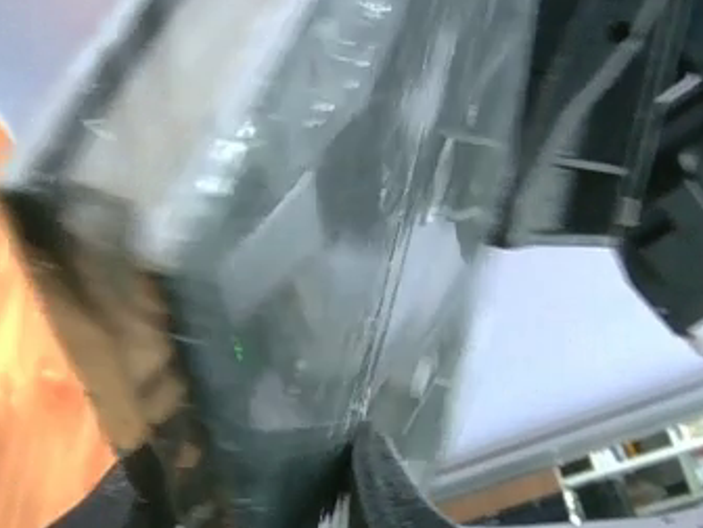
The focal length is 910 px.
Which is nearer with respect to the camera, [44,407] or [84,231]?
[84,231]

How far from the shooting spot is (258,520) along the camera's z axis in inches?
3.80

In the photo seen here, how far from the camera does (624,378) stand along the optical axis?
88.8 centimetres

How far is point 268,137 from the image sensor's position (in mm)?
80

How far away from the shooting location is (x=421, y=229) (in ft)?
0.518

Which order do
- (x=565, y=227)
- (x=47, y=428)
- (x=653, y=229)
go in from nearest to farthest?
(x=565, y=227) < (x=653, y=229) < (x=47, y=428)

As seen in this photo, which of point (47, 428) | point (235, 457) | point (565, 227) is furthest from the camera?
point (47, 428)

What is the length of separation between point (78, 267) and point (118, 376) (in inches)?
0.54

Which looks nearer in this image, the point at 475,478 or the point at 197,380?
the point at 197,380

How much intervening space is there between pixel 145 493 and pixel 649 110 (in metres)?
0.245

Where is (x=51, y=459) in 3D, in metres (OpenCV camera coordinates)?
(-0.174, 0.113, 0.504)

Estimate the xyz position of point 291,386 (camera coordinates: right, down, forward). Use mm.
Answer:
(-7, 14, 100)

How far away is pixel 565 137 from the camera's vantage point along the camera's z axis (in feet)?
0.906

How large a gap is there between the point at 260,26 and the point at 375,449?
6.5cm

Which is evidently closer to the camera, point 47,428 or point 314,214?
point 314,214

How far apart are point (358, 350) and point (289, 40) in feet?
0.188

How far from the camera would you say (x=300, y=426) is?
0.106 meters

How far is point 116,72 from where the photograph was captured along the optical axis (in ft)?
0.232

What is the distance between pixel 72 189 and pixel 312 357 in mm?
48

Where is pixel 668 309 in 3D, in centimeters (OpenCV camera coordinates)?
(13.8, 2.1, 41.0)

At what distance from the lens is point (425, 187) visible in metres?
0.154

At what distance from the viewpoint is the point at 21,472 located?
0.475 m

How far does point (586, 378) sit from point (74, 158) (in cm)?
86.6
